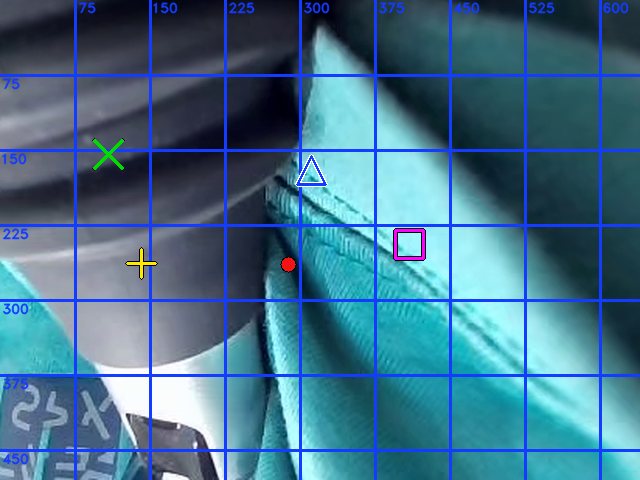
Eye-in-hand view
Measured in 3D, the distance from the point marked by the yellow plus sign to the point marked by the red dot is 2.1 cm.
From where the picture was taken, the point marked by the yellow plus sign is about 5.9 cm away.
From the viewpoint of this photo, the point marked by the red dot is 7.0 cm away.
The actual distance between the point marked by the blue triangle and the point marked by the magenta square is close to 1.7 cm.
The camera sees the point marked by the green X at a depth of 5.3 cm.
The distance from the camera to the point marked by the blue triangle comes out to 6.8 cm.
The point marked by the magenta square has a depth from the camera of 6.5 cm.
